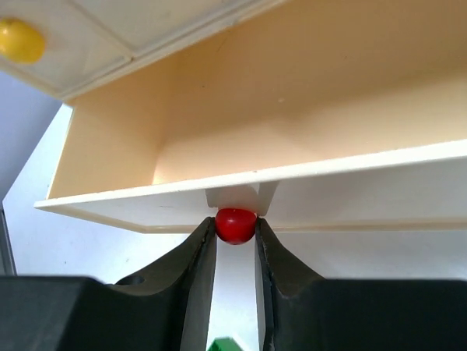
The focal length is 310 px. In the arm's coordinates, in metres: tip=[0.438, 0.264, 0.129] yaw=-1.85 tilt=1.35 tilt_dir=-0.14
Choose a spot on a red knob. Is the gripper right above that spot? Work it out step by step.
Red knob: pixel (235, 224)
Where the gripper would land: (236, 225)
Error right in the picture ≈ 0.008 m
Error up in the picture ≈ -0.004 m
Picture right, in the arm's axes = (cos(yaw), sin(yaw)) = (cos(-1.85), sin(-1.85)) = (-0.276, -0.961)
Picture up, in the arm's axes = (-sin(yaw), cos(yaw)) = (0.961, -0.276)
Move = error right · picture right + error up · picture up = 0.008 · (-0.276, -0.961) + (-0.004) · (0.961, -0.276) = (-0.006, -0.007) m
Goal = tip + move = (0.438, 0.264) + (-0.006, -0.007) = (0.432, 0.257) m
Distance to move = √((-0.006)² + (-0.007)²) = 0.009 m
Lined up (within 0.02 m)? 0.009 < 0.02, so yes
